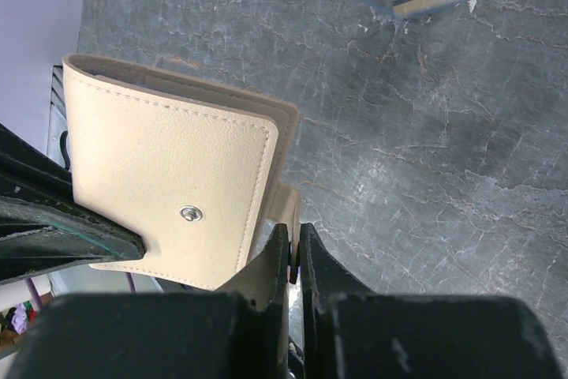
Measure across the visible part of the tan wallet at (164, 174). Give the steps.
Actual span ≈ 9.2 cm
Edge pixels: (71, 157), (299, 200)
Span in pixels = sqrt((299 - 71)^2 + (200 - 157)^2) = 232 px
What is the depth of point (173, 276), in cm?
16.9
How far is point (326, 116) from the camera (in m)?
0.287
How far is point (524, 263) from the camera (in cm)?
21.8
